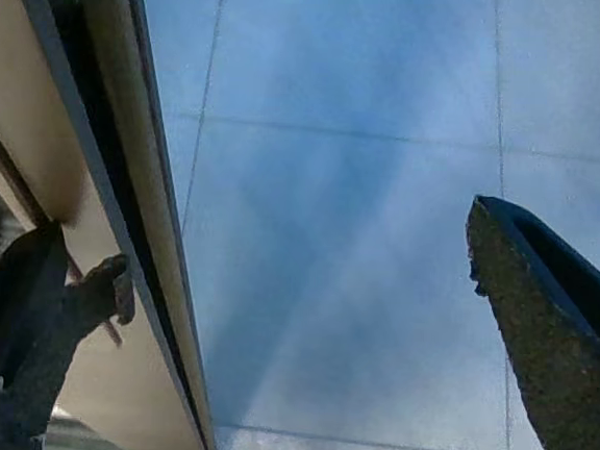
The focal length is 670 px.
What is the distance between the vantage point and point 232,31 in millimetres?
1474

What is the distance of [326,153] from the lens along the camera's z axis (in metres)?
1.389

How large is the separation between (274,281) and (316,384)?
20.6 cm

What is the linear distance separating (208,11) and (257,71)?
185 mm

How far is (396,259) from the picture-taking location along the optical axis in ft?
4.330

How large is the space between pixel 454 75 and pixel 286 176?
0.428 m

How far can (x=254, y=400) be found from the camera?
1202 millimetres

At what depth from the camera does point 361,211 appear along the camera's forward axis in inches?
53.16

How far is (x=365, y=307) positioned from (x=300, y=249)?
0.540 ft

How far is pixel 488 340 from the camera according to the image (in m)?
1.272

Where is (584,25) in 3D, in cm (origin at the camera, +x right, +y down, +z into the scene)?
(61.1, -43.0, 154.7)

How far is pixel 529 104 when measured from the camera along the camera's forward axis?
4.813ft

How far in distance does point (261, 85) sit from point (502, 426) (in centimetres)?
81.1

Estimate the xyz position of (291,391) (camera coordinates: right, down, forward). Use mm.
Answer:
(-17, 300, 1214)

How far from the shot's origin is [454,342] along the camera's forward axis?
1.273 m

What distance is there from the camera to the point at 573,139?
1447 millimetres

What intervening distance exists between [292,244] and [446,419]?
0.423 metres

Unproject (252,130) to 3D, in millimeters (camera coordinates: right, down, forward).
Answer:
(-99, -193, 1393)
